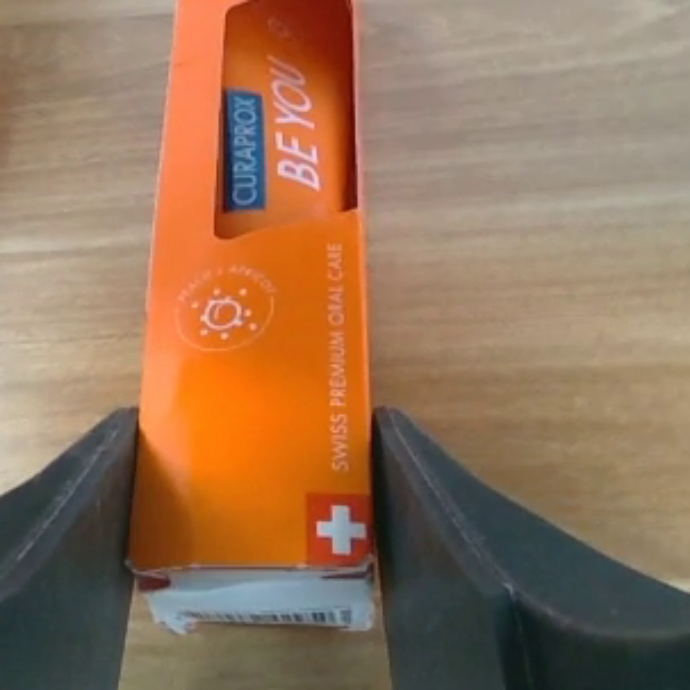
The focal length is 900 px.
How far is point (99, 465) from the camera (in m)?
0.114
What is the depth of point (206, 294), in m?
0.145
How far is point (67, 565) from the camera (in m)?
0.090
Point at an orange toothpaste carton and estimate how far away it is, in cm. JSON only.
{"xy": [251, 504], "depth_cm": 12.6}
